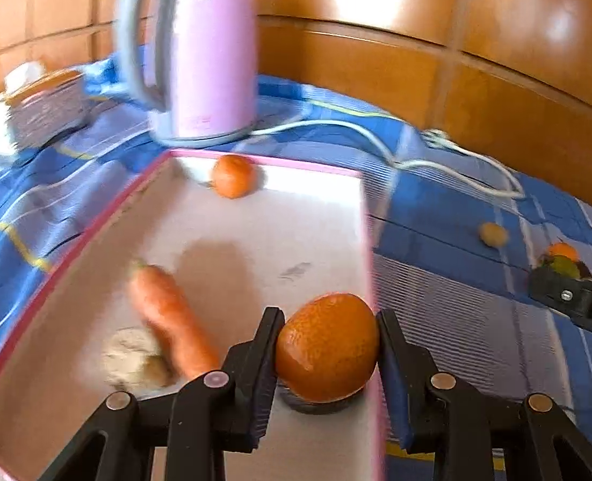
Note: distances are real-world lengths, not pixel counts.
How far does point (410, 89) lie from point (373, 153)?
151 mm

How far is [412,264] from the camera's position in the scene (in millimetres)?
255

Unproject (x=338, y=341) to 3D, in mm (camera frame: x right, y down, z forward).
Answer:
(12, 30, 95)

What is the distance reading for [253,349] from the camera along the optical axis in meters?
0.093

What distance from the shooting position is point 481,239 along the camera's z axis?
29.4 cm

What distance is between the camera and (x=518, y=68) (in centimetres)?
37.3

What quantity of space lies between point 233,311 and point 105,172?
23.4 centimetres

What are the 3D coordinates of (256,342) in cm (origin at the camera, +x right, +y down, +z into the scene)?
(-1.2, 3.1, 9.6)

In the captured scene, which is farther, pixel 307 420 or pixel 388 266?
pixel 388 266

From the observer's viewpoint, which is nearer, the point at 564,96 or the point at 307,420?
the point at 307,420

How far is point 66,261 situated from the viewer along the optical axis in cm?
17.4

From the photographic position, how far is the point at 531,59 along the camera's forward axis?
355 mm

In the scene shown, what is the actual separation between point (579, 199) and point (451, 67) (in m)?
0.347

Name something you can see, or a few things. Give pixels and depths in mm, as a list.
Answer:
- box [245, 232]: 257 mm

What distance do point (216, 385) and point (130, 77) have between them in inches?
12.67

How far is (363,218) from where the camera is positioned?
0.238m

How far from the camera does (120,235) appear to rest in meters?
0.227

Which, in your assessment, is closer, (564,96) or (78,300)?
(78,300)
